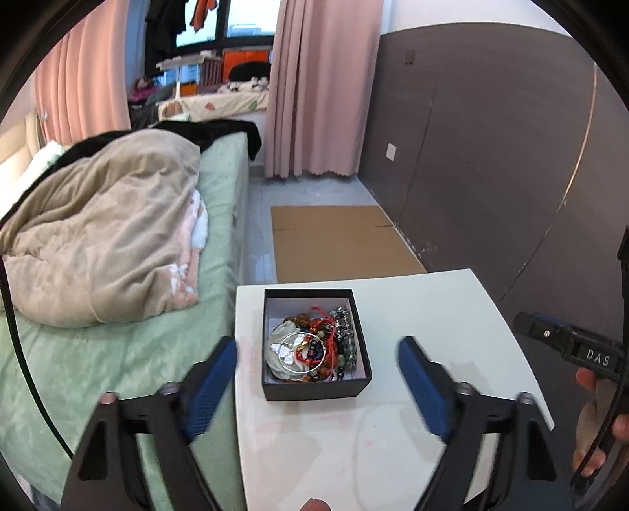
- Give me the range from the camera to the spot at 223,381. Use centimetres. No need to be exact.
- 9 centimetres
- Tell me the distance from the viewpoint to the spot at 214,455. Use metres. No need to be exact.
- 0.18 metres
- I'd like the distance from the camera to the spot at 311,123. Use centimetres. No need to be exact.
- 133 centimetres
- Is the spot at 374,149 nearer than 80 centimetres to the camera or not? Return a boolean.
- false
